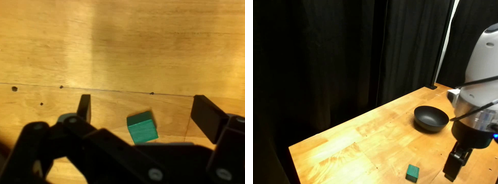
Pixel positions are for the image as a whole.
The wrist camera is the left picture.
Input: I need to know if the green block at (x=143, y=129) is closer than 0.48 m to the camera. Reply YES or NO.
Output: YES
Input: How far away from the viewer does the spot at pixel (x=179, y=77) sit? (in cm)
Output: 31.8 cm
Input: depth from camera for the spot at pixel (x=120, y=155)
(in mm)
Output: 79 mm
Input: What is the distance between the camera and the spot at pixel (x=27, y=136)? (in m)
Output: 0.095 m
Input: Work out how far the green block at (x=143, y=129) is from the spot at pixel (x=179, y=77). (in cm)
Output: 10.5 cm
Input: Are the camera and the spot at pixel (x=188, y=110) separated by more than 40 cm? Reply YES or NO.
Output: NO
